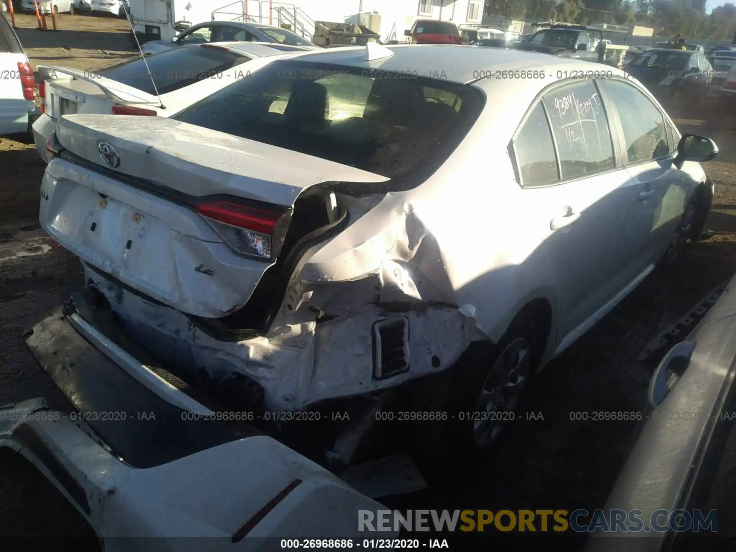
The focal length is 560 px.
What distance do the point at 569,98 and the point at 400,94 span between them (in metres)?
0.91

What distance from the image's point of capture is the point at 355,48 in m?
3.36

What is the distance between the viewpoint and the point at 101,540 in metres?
1.60

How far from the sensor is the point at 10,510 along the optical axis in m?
2.23

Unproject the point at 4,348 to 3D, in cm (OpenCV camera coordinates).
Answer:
(-210, 42, 324)

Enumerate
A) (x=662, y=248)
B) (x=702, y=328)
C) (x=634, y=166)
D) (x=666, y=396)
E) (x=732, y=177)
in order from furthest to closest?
(x=732, y=177)
(x=662, y=248)
(x=634, y=166)
(x=702, y=328)
(x=666, y=396)

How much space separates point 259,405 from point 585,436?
6.08 feet

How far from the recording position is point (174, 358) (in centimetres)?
220

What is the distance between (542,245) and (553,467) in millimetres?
1103

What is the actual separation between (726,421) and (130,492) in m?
1.58

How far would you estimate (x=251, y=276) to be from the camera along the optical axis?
1727 millimetres

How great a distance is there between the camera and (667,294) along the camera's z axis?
452 cm

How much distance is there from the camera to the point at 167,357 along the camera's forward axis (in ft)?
7.28

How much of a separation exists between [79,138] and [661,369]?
89.0 inches

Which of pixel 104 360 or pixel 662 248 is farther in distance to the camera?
pixel 662 248

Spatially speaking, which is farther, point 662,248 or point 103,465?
point 662,248

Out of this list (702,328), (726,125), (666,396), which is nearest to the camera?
(666,396)

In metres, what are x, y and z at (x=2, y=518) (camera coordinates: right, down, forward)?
(-1.42, 0.94, 2.19)

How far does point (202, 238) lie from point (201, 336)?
1.44 feet

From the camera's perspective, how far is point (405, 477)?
2303 mm

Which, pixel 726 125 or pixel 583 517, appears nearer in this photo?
pixel 583 517

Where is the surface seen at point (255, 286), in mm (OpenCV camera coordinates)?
(-347, 31, 1734)

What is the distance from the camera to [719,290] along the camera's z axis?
4.48 metres
